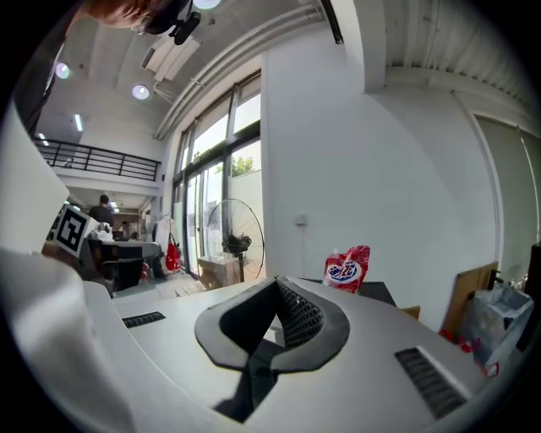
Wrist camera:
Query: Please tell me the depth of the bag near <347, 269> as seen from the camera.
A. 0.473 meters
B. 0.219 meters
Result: A
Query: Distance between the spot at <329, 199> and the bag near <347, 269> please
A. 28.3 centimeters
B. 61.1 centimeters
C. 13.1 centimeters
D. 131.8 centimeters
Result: B
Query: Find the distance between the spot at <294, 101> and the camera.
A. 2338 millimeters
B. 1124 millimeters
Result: B
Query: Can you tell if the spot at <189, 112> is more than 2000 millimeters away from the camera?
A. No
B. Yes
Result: B
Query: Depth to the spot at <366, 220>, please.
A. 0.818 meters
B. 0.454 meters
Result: A
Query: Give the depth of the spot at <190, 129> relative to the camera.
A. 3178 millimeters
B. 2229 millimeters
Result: A
